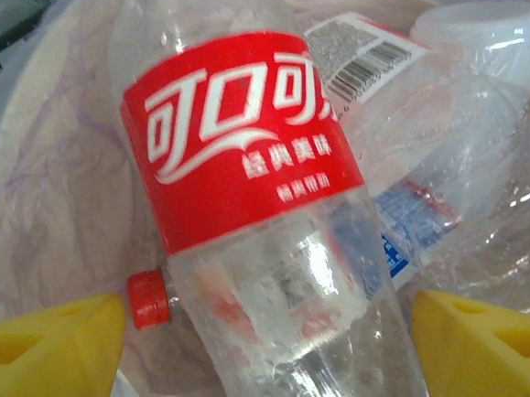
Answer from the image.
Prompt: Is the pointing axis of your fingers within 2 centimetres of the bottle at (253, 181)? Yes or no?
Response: No.

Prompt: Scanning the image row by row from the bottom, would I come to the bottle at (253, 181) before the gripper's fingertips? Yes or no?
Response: No.

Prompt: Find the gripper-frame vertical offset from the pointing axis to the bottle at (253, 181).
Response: It's 35 millimetres up.

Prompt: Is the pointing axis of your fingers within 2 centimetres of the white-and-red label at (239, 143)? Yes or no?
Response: No.

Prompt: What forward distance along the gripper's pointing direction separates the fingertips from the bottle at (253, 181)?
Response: 6 millimetres forward.

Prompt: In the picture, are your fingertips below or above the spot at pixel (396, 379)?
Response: In the picture, the fingertips are above the spot at pixel (396, 379).

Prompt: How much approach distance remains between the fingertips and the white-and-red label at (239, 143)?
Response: About 11 millimetres, forward only.

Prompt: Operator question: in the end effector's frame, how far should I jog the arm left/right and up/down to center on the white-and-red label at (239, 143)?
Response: Shift 6 millimetres left and 42 millimetres up.

